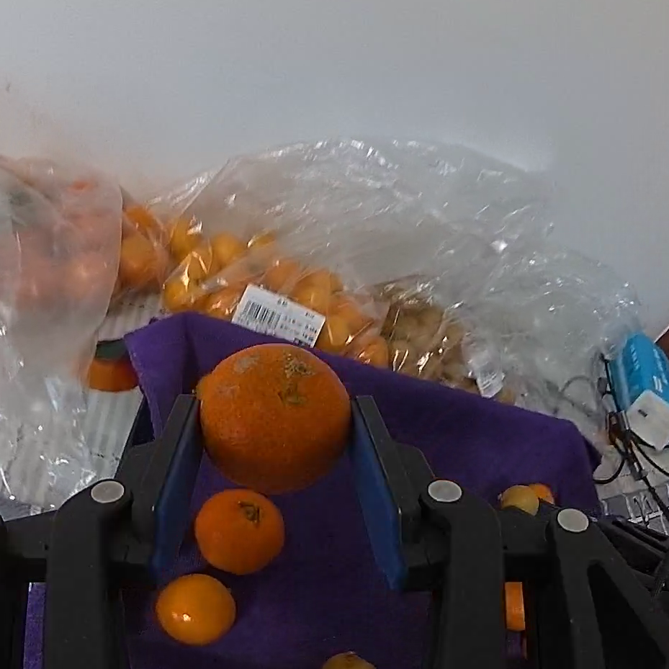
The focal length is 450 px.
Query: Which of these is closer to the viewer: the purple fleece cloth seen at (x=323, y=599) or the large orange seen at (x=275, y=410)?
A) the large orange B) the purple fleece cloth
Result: A) the large orange
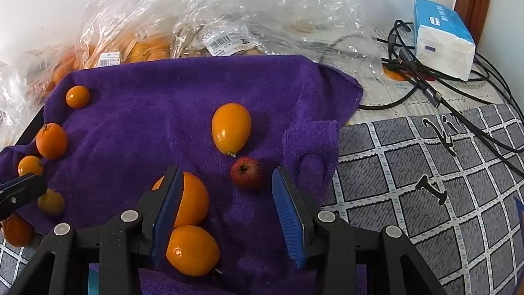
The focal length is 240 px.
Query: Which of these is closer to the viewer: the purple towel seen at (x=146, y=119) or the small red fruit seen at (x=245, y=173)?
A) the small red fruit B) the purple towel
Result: A) the small red fruit
